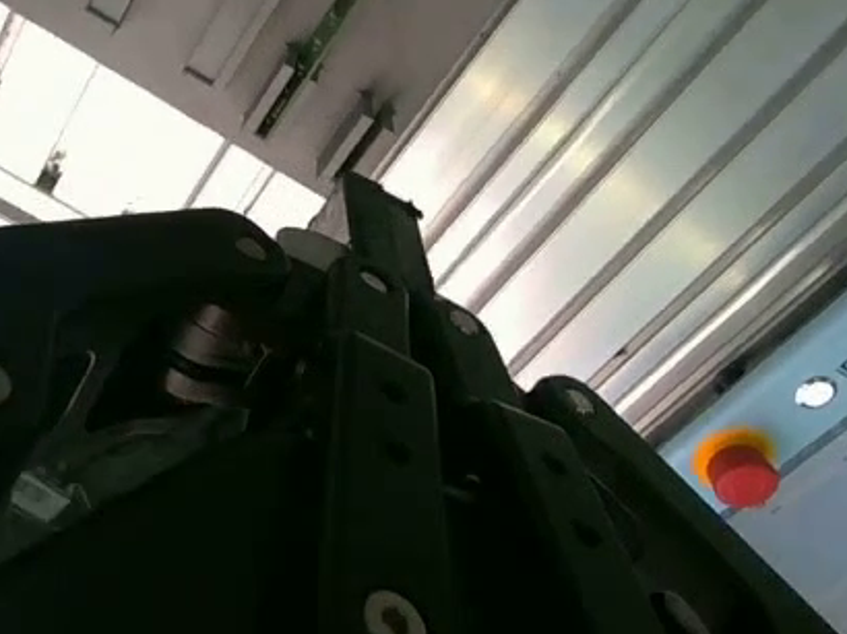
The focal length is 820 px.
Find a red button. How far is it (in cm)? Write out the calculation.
Pixel: (742, 478)
Edges: (717, 453), (766, 501)
Size in the image = √((766 - 717)² + (501 - 453)²) = 69 px
Actual size ≈ 3.0 cm
Depth = focal length × actual size / size in the image = 820 × 3.0 / 69 = 35.7 cm
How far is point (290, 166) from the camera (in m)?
0.35
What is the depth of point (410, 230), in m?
0.15
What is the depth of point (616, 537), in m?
0.09
